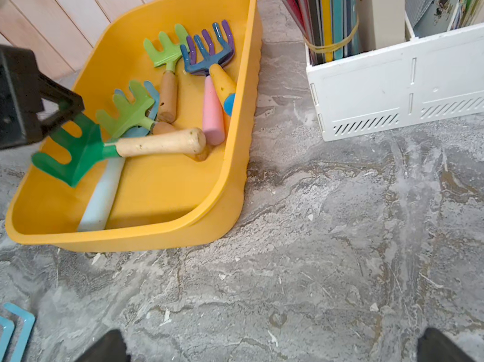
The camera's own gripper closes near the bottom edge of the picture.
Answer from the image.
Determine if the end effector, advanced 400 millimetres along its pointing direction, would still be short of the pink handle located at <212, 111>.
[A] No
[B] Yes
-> [A] No
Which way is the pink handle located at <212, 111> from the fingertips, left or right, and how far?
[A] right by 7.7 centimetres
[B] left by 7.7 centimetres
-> [B] left by 7.7 centimetres
